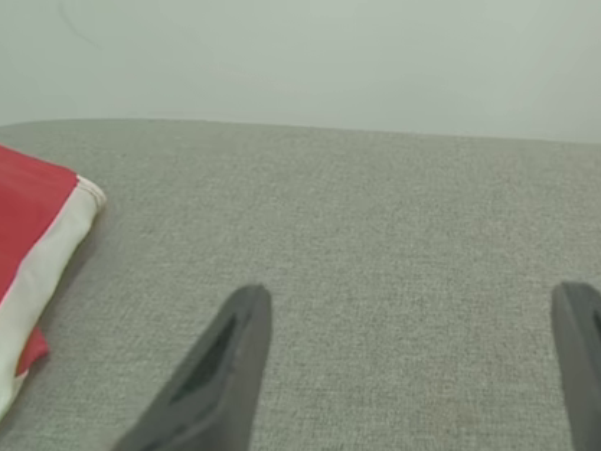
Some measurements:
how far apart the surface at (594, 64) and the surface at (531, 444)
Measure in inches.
roughly 17.5 in
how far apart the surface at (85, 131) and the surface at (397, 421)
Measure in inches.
roughly 13.4 in
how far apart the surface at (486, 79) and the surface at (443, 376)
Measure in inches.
roughly 16.0 in
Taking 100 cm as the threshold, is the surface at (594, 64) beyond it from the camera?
no
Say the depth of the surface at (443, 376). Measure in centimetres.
roughly 23.8 cm
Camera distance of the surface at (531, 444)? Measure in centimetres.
roughly 21.0 cm
